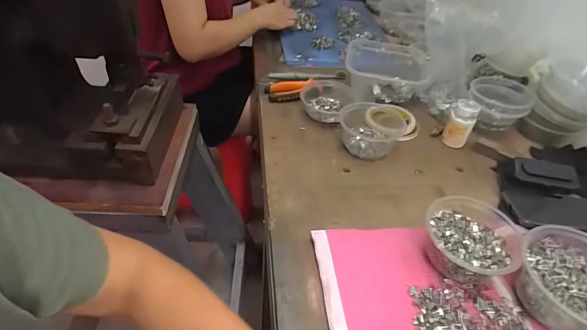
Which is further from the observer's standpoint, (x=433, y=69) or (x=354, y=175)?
(x=433, y=69)

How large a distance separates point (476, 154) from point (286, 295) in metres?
0.45

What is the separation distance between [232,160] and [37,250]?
1.30m

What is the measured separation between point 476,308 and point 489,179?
11.01 inches

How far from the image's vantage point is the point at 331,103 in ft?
2.40

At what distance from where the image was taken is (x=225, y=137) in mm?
1086

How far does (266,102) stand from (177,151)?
0.21 meters

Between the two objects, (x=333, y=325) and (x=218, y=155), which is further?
(x=218, y=155)

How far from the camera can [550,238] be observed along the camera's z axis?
449 millimetres

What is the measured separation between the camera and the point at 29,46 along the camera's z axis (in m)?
0.52

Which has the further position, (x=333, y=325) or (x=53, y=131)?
(x=53, y=131)

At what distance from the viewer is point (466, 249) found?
430 millimetres

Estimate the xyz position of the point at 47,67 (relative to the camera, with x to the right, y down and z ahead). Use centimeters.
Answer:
(-36.8, -14.6, 53.5)

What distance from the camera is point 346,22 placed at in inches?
40.30

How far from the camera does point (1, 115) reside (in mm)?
583

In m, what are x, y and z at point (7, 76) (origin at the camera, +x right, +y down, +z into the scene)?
(-0.440, -0.137, 0.551)

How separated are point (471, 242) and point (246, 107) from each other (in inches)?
27.95

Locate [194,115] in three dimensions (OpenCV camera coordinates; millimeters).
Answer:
(-211, -105, 760)

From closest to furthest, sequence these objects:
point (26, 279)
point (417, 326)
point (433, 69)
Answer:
point (26, 279), point (417, 326), point (433, 69)

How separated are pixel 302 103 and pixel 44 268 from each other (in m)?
0.55

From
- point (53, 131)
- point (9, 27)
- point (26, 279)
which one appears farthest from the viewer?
point (53, 131)

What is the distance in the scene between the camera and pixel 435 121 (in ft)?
2.40

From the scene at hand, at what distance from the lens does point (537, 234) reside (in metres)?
0.45
